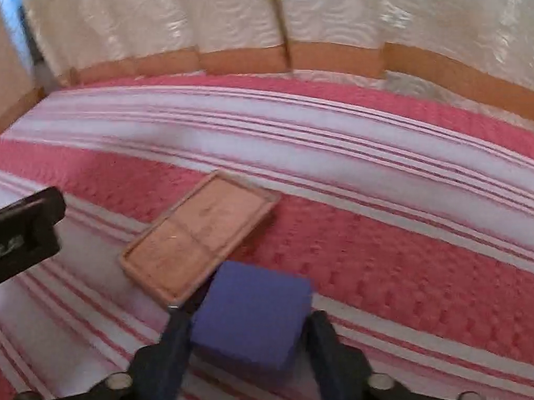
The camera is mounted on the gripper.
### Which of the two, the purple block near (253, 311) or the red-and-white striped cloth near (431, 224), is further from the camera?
the red-and-white striped cloth

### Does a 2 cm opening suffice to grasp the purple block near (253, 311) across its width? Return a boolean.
false

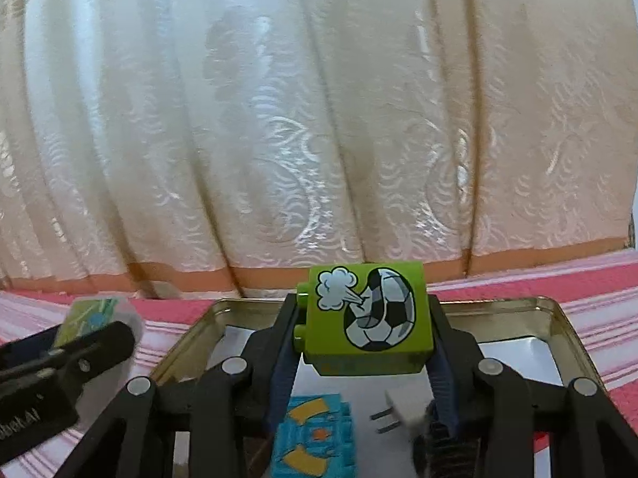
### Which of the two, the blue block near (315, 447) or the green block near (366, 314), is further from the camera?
the blue block

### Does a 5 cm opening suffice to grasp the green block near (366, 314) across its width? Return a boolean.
true

